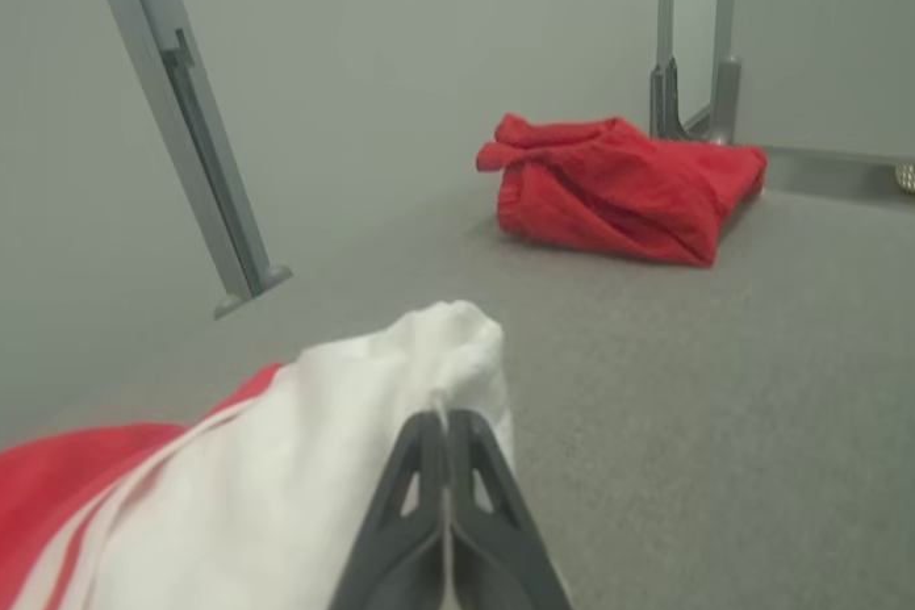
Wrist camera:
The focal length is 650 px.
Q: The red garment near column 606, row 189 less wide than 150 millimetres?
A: yes
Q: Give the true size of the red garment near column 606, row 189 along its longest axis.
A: 159 millimetres
